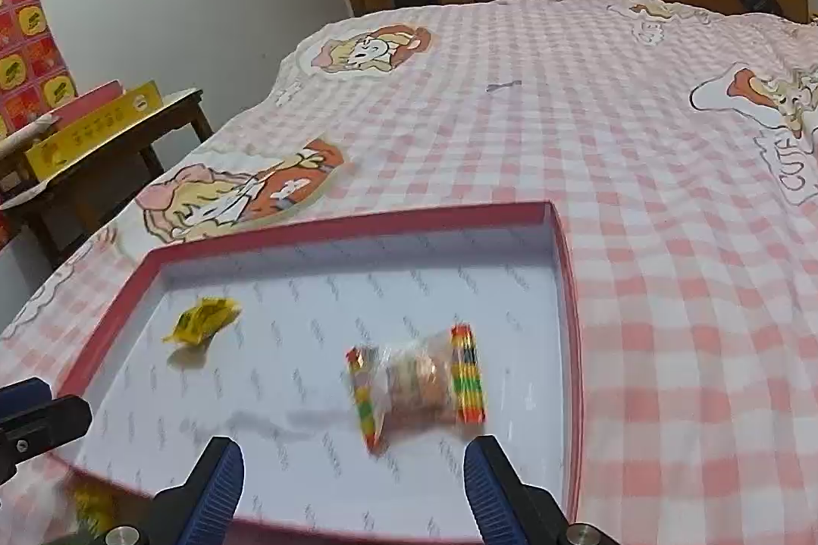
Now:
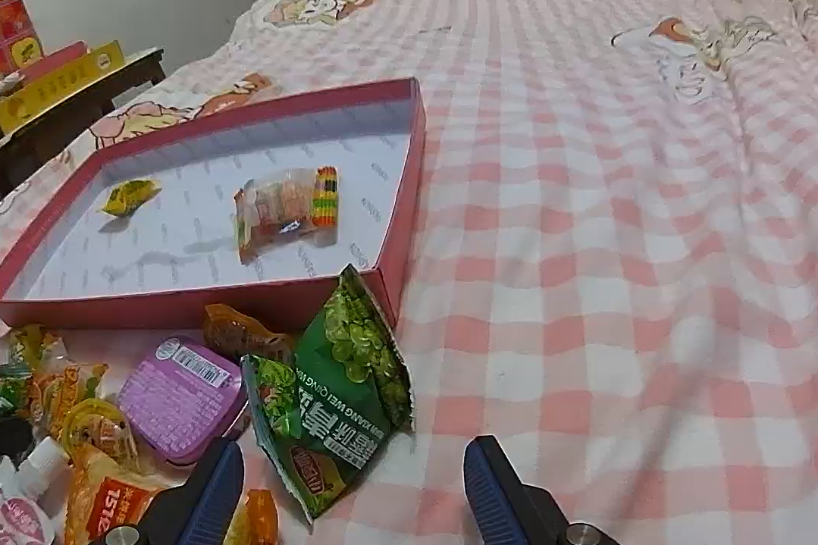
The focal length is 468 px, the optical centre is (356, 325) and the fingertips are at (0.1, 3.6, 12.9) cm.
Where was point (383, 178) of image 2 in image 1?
[523, 335]
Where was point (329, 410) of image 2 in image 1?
out of view
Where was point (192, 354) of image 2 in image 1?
out of view
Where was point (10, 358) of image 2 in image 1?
[79, 526]
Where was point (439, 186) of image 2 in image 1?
[588, 354]
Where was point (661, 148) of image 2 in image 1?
[794, 285]
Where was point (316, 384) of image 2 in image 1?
out of view
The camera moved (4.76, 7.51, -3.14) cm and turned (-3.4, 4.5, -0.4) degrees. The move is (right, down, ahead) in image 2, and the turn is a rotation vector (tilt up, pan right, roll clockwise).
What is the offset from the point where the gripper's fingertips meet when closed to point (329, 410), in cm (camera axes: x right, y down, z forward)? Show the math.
Same point in image 1: out of view, so can't triangulate
Depth by eye ≈ 13.9 cm
Right of the camera = (x − centre x) × depth ÷ focal length = (329 − 356) × 13.9 ÷ 468 = -0.8 cm
Down from the camera = (y − centre y) × depth ÷ focal length = (410 − 325) × 13.9 ÷ 468 = 2.5 cm
From the fingertips = (right, down, depth) − fingertips = (-0.8, 2.5, 13.9) − (0.1, 3.6, 12.9) = (-0.9, -1.1, 1.0) cm
Between the fingers? maybe
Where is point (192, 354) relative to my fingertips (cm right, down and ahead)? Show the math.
Same point in image 1: out of view, so can't triangulate
Depth by eye ≈ 18.6 cm
Right of the camera ≈ -6.8 cm
Down from the camera ≈ 1.2 cm
From the fingertips = (right, down, depth) − fingertips = (-6.8, 1.2, 18.6) − (0.1, 3.6, 12.9) = (-6.9, -2.4, 5.7) cm
Between the fingers? no
